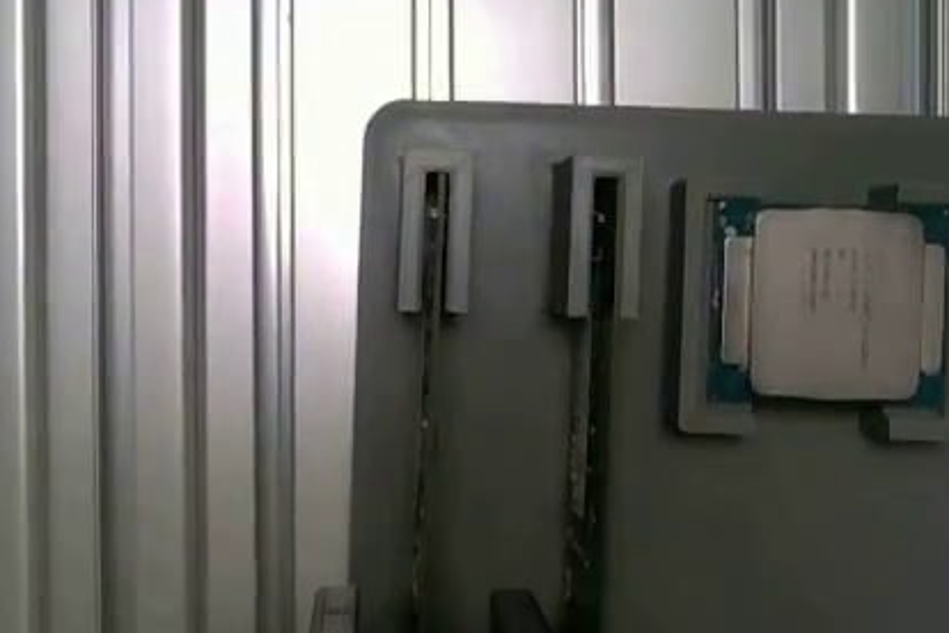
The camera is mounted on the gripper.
- If the wrist turned the camera toward the processor chip at (826, 303), would it be turning left or right?
- Right.
- Would pushing the ram away from the processor chip at (826, 303) send it rightward in this image?
- No.
- If each object's y is its pixel distance from the top edge of the image, which is nearer zero, the ram or the processor chip at (826, 303)?
- The processor chip.
